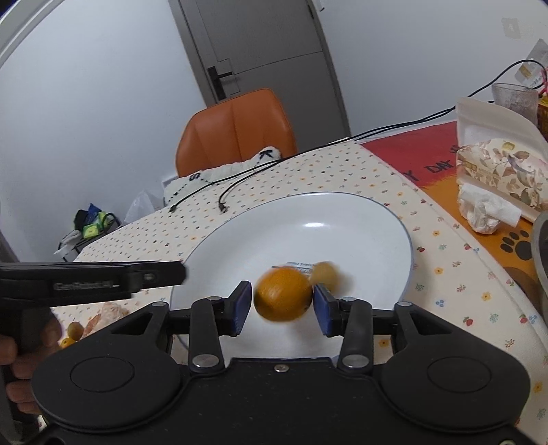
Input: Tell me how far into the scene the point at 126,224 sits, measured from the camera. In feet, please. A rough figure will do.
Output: 5 feet.
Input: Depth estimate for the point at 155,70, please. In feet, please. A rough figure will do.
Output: The camera is 4 feet from the point at 155,70.
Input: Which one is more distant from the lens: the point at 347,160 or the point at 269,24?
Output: The point at 269,24 is more distant.
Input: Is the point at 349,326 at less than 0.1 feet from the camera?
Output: Nope
